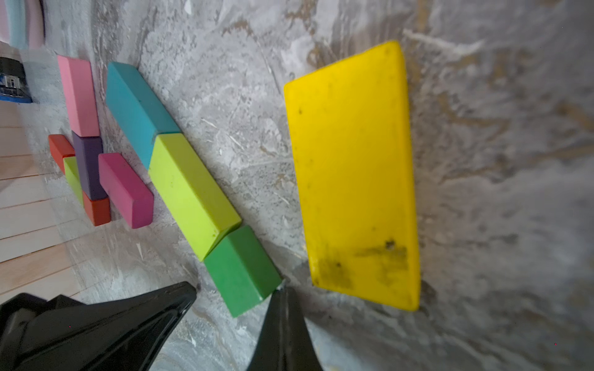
Prompt: Camera distance of the purple brick located at (87, 146)?
Options: 28.7 centimeters | 19.4 centimeters
Response: 19.4 centimeters

Prompt: Let me know the length of the yellow brick located at (199, 205).
Options: 20.3 centimeters | 36.9 centimeters | 6.1 centimeters | 11.1 centimeters
Response: 6.1 centimeters

